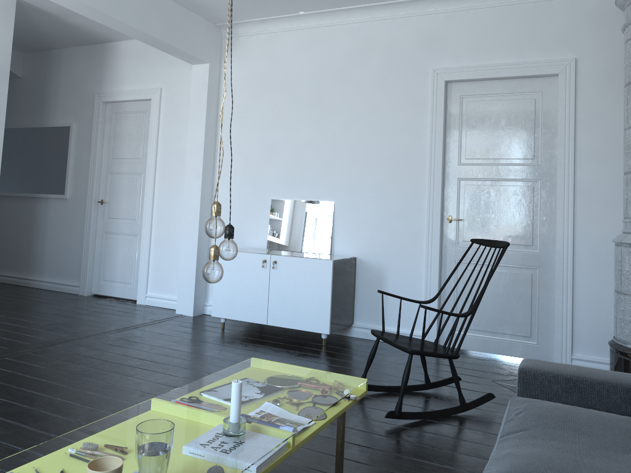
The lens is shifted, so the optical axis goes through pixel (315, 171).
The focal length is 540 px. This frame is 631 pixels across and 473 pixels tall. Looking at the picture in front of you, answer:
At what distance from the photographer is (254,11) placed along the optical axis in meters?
5.43

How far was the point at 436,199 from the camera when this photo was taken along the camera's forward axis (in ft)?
15.6

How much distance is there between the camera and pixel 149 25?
4952 mm

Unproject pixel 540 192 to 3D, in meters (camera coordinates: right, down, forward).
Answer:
(1.86, 0.17, 4.47)

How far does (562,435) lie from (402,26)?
12.8 feet

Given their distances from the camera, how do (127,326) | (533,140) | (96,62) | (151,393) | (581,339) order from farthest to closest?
1. (96,62)
2. (127,326)
3. (533,140)
4. (581,339)
5. (151,393)

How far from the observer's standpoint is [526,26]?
459cm

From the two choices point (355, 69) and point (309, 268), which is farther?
point (355, 69)

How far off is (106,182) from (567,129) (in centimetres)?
511

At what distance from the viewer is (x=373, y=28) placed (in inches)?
205

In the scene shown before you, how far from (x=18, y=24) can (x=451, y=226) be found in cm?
526

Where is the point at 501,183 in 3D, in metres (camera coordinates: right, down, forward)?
(1.59, 0.10, 4.62)

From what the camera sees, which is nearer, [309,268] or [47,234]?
[309,268]

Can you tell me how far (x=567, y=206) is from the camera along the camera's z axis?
14.1 feet

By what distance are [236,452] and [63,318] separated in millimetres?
4446

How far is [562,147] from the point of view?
4.35 meters

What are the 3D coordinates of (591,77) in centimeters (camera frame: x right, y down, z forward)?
(221, -76, 434)

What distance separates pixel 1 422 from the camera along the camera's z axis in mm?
2724

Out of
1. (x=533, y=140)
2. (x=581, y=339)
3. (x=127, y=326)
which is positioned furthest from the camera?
(x=127, y=326)

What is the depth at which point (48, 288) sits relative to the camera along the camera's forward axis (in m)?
6.76

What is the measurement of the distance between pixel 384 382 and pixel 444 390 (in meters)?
0.40

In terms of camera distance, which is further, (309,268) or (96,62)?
(96,62)

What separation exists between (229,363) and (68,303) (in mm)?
2876
